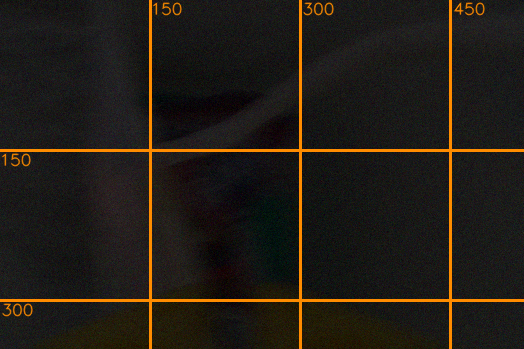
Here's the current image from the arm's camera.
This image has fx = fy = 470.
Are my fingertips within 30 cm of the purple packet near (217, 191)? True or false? true
